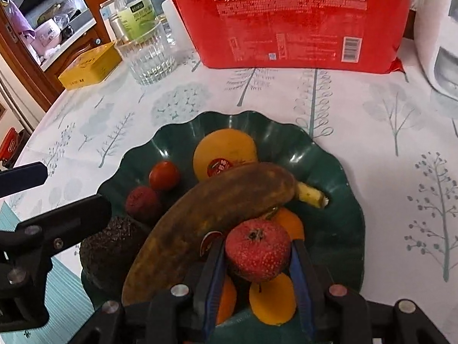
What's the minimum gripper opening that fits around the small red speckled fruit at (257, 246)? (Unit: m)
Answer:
About 0.030 m.
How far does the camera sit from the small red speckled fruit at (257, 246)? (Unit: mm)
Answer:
About 105 mm.
